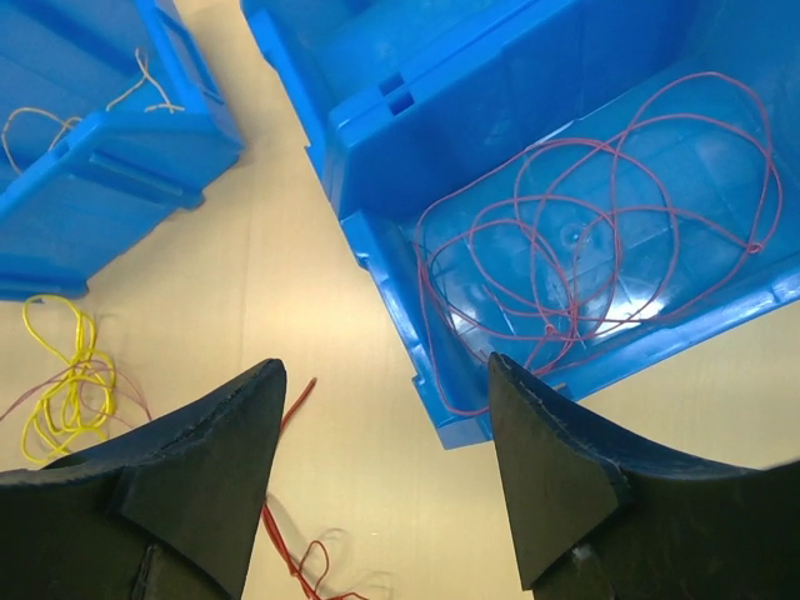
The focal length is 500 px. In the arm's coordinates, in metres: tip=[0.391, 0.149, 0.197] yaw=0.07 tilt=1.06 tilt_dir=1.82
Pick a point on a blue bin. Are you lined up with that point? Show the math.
Blue bin: at (134, 163)
Going straight down, the gripper lands at: (478, 373)
Error right in the image ≈ -0.200 m
Error up in the image ≈ 0.134 m
Image right, in the arm's axes = (cos(yaw), sin(yaw)) = (cos(0.07), sin(0.07)) = (0.998, 0.070)
Image up, in the arm's axes = (-sin(yaw), cos(yaw)) = (-0.070, 0.998)
Move = error right * image right + error up * image up = -0.200 * (0.998, 0.070) + 0.134 * (-0.070, 0.998) = (-0.209, 0.120) m
Target = tip + move = (0.391, 0.149) + (-0.209, 0.120) = (0.182, 0.269) m
Length of the move = sqrt((-0.209)^2 + 0.120^2) = 0.241 m
Lined up (within 0.02 m)? 0.241 >= 0.02, so no
